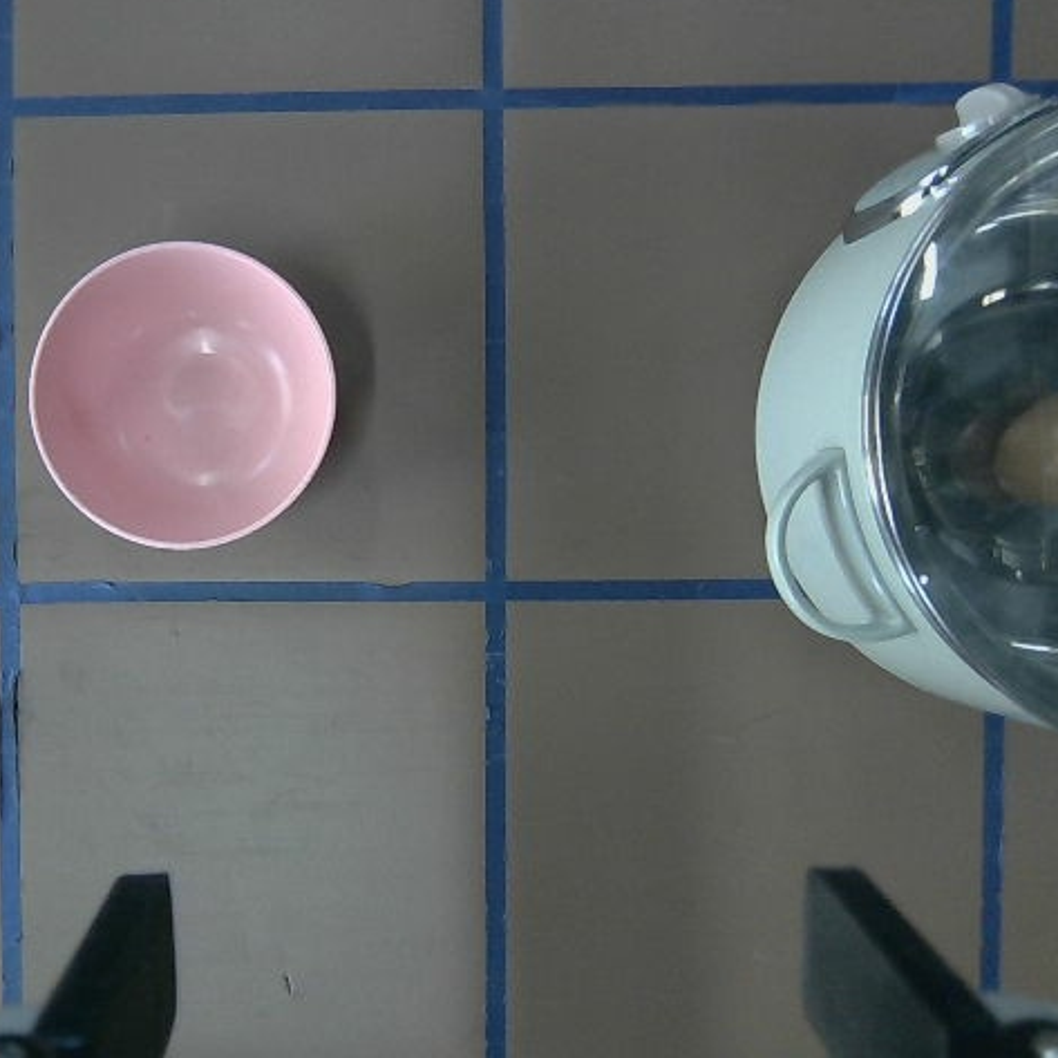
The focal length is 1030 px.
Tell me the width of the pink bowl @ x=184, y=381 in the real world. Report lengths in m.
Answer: About 0.13 m across.
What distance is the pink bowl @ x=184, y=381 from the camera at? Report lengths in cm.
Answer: Around 50 cm.
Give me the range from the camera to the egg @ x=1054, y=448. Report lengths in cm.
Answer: 44 cm or so.
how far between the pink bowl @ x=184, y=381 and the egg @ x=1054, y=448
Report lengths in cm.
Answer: About 39 cm, straight-line.
